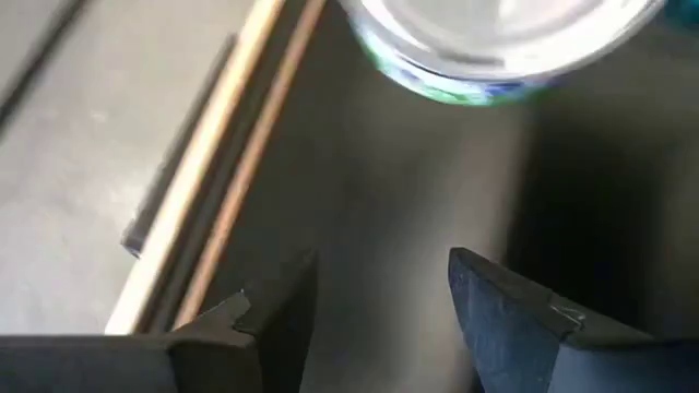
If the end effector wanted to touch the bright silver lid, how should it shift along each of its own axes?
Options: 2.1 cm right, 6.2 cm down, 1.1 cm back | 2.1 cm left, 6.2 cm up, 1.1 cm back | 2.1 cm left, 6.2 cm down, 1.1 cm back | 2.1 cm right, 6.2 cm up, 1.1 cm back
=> 2.1 cm right, 6.2 cm up, 1.1 cm back
